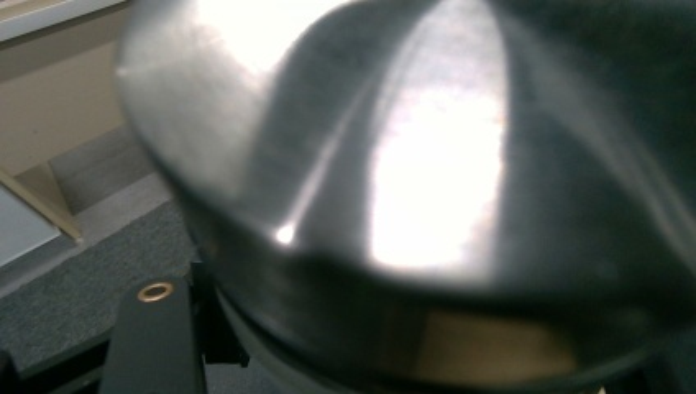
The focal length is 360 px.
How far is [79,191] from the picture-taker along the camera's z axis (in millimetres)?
1743

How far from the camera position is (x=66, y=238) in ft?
5.218

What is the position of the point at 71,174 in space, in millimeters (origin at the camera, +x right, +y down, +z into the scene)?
(-1414, -111, 1812)

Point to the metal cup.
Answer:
(427,164)

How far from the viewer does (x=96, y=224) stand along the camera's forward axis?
63.63 inches

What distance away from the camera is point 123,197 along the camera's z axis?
170.6 centimetres

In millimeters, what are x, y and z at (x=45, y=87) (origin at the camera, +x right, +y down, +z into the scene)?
(-979, -353, 1145)

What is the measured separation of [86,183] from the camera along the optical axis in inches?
69.79

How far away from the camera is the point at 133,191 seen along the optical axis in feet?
5.687

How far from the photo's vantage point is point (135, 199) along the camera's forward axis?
1698 mm

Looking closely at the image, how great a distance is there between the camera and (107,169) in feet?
5.996
